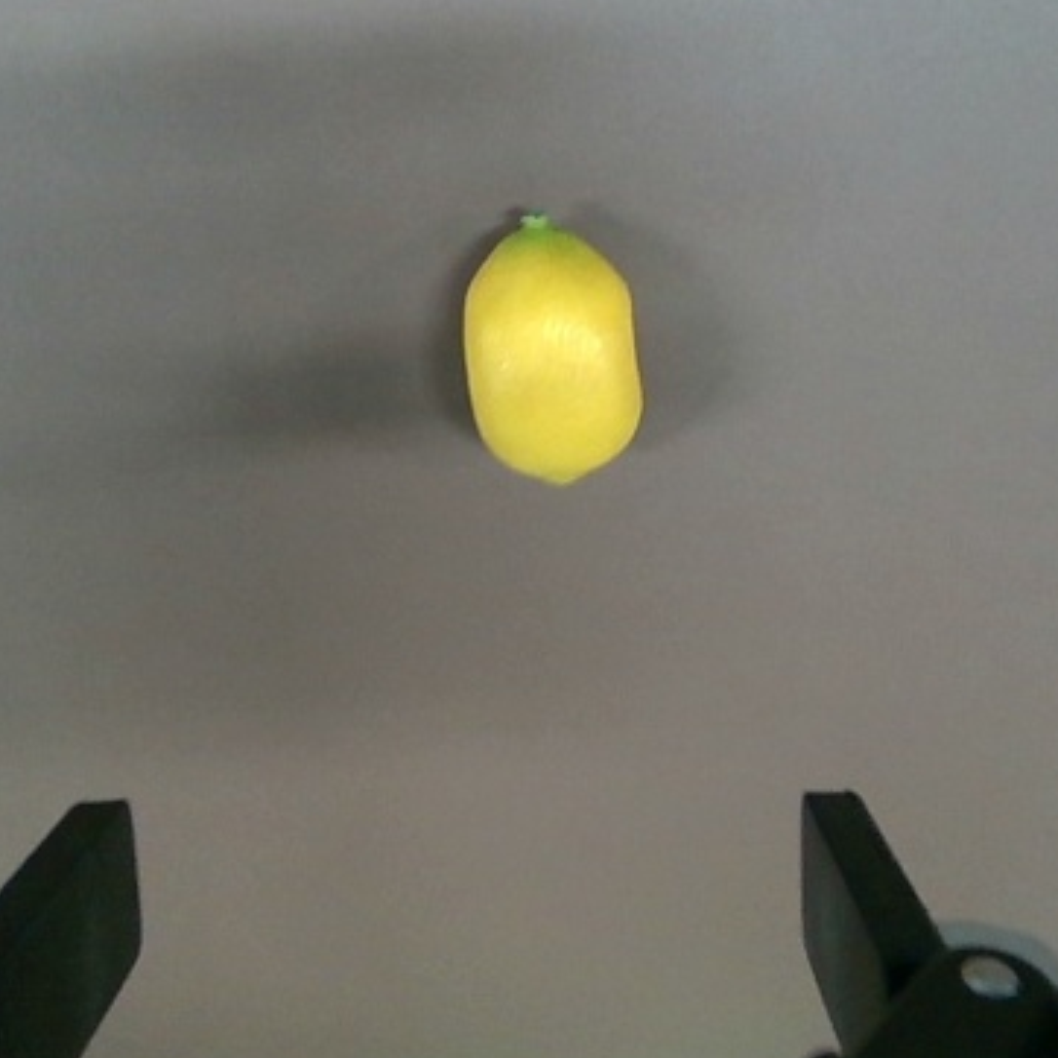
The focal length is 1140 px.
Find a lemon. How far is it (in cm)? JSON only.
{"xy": [550, 352], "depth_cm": 36.0}
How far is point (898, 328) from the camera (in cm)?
41.0
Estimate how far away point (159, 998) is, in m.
0.54
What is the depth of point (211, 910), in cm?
52.2
